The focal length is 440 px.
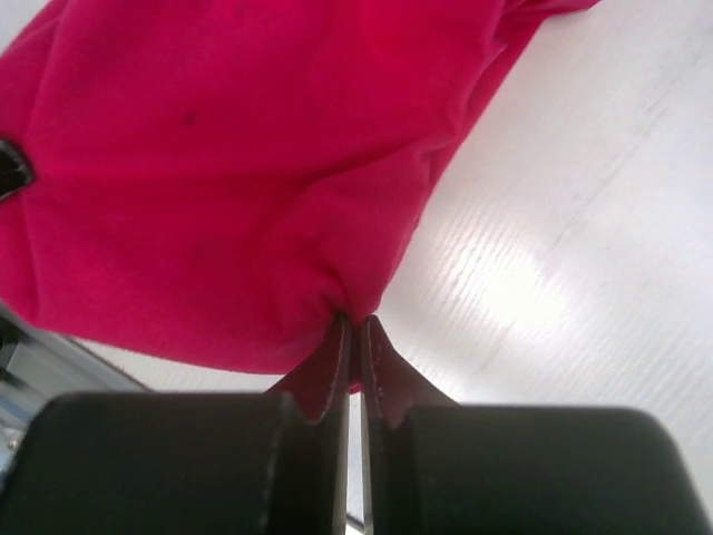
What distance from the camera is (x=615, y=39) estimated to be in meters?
0.218

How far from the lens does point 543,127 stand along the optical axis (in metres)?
0.227

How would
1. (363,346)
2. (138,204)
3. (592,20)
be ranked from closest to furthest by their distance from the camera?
(363,346) < (138,204) < (592,20)

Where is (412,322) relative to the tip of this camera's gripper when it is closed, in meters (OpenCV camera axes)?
(0.032, 0.010, 0.097)

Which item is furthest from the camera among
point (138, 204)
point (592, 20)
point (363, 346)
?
point (592, 20)

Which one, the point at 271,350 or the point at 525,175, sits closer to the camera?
the point at 271,350

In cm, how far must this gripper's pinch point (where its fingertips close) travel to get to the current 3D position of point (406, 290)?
10.0

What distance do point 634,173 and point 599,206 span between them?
0.078 ft

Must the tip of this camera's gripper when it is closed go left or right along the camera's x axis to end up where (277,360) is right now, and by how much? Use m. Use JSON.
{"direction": "left", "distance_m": 0.027}

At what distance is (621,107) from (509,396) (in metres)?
0.164

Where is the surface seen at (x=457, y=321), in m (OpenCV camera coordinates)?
(0.056, 0.027, 0.243)

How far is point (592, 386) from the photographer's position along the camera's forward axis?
0.783 ft

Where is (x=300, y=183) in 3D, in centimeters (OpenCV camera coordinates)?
(-2.0, -3.2, 15.3)

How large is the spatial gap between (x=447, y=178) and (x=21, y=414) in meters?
0.302

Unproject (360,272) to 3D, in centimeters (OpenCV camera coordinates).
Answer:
(0.1, 0.0, 14.2)

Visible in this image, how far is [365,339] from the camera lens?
0.116 m

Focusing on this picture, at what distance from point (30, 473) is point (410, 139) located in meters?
0.170

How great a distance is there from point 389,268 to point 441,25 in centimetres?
11.4

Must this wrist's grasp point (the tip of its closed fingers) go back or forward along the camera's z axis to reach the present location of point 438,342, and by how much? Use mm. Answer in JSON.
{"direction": "forward", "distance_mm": 96}

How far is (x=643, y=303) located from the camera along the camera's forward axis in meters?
0.231

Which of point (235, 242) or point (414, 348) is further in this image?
point (414, 348)

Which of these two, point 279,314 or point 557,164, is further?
point 557,164

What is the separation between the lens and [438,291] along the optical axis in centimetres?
24.3

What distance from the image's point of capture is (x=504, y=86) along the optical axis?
0.227m

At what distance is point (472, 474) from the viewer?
1.19 inches

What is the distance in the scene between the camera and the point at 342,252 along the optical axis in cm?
14.2

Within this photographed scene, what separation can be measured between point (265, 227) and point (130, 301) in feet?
0.172
